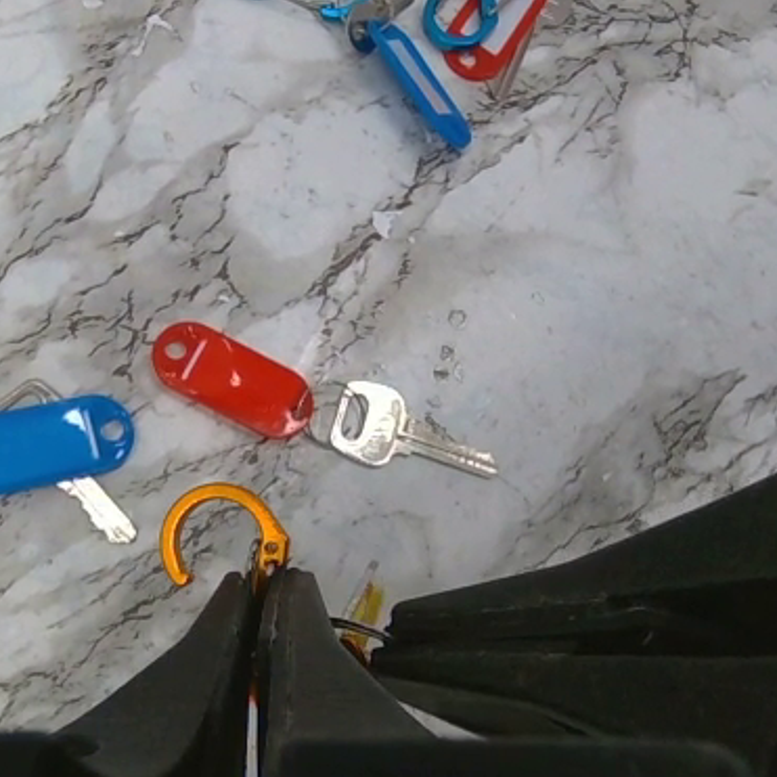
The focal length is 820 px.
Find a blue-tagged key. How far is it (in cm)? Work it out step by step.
Position in the image: (80, 436)
Opposite edges: (35, 406), (50, 484)
Size in the image = √((50 - 35)² + (484 - 406)²) = 79 px
Actual size ≈ 2.2 cm
Distance = focal length · actual size / size in the image = 820 · 2.2 / 79 = 22.8 cm
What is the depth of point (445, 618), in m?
0.128
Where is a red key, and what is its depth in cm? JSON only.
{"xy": [476, 63], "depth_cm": 26.4}
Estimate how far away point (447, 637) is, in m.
0.128
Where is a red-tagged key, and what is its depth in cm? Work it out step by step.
Position in the image: (202, 363)
Opposite edges: (155, 341), (309, 417)
Size in the image = √((309 - 155)² + (417 - 341)²) = 172 px
Actual size ≈ 4.9 cm
Distance = focal length · actual size / size in the image = 820 · 4.9 / 172 = 23.4 cm
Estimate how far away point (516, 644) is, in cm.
11.6
